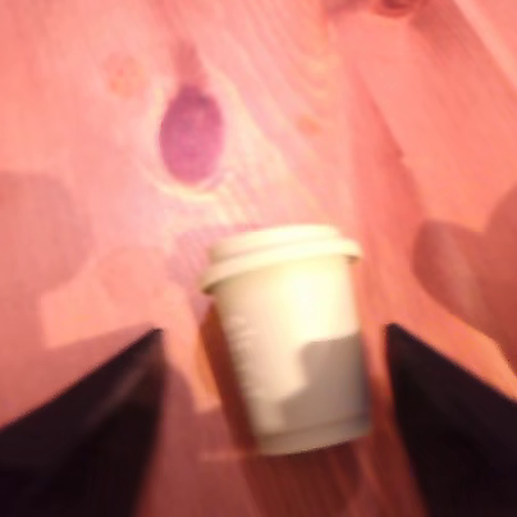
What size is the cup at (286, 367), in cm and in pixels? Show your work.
Physical size ≈ 4.3 cm
Edges: (278, 227), (291, 452)
Apparent size = √((291 − 278)² + (452 − 227)²) = 225 px
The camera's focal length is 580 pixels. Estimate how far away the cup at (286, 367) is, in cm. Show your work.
Depth = focal length × physical size / apparent size = 580 × 4.3 / 225 = 11.1 cm
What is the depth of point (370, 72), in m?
0.183
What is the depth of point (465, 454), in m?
0.087
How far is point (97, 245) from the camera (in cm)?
14.8
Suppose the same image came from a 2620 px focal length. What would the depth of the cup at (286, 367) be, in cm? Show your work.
Depth = focal length × physical size / apparent size = 2620 × 4.3 / 225 = 50.1 cm
